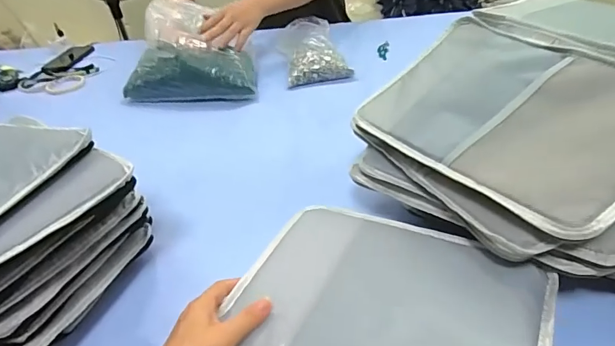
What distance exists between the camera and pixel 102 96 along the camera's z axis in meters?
1.034

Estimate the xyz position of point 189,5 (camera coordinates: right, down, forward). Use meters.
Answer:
(-0.278, -0.394, 1.040)

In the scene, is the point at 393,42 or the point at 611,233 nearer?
the point at 611,233

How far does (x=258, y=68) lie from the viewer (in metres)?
1.045

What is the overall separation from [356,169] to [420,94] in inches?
4.84

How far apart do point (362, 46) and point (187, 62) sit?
44.9 cm

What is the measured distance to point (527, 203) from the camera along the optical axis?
15.00 inches

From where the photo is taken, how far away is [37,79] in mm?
1138

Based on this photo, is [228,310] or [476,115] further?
[476,115]

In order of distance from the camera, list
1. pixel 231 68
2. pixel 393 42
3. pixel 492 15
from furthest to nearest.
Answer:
pixel 393 42, pixel 231 68, pixel 492 15

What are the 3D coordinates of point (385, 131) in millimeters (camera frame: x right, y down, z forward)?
(93, -50, 509)

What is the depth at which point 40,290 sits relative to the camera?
432 mm

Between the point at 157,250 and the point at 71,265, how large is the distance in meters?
0.138

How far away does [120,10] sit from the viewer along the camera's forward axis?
170.4 centimetres

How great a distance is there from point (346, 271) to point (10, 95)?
3.443ft

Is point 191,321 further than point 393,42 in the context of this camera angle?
No

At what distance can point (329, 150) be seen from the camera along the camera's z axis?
0.815m

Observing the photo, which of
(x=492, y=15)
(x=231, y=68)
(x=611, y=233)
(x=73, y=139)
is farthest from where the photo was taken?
(x=231, y=68)

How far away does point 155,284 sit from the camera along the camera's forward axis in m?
0.545

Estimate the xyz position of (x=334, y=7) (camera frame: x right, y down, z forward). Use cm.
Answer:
(9.1, -55.3, 145.3)

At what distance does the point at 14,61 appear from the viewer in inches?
48.71

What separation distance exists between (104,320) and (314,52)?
27.23 inches

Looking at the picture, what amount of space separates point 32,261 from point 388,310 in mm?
341
